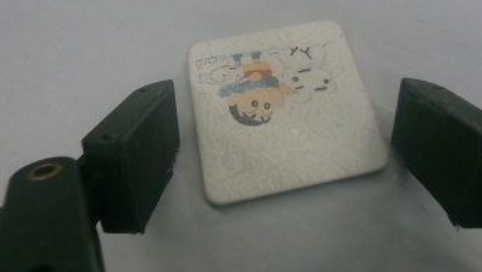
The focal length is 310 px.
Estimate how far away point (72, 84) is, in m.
0.110
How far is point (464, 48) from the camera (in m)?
0.118
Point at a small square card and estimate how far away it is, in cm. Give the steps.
Pixel: (290, 136)
Edge pixels: (197, 126), (365, 92)
Size in pixels = √((365 - 197)² + (126 - 92)²) = 171 px
Real size ≈ 5.7 cm
Distance from the camera = focal length × real size / size in pixels = 310 × 5.7 / 171 = 10.3 cm
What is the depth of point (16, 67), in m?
0.113
